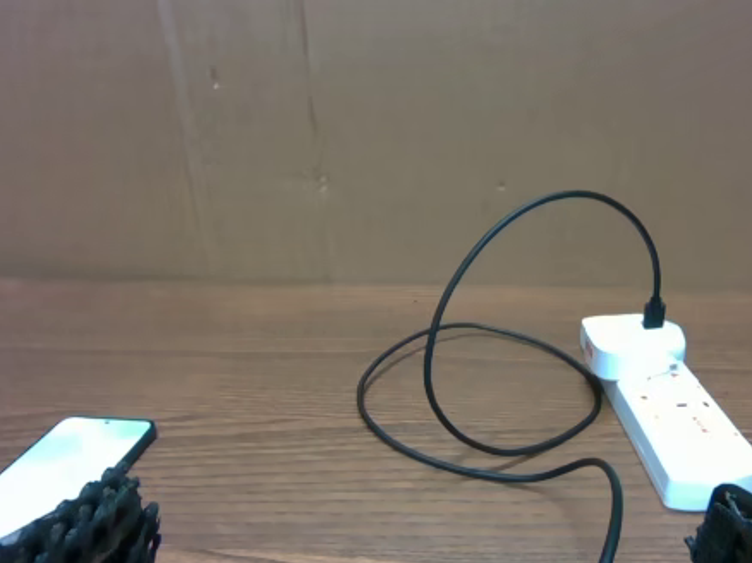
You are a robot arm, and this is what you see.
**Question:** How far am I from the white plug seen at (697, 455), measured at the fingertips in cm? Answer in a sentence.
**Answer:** The gap from the gripper tips to the white plug seen at (697, 455) is around 29.1 centimetres.

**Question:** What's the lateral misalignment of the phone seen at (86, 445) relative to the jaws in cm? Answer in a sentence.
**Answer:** The lateral move that lines the hand up with the phone seen at (86, 445) is 24.1 centimetres to the left.

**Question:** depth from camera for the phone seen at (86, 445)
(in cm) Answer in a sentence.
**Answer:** From the lens, the phone seen at (86, 445) is about 38.0 centimetres away.

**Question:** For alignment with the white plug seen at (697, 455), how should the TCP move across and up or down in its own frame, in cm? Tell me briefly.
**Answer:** It's 15.7 centimetres to the right and 14.9 centimetres down.

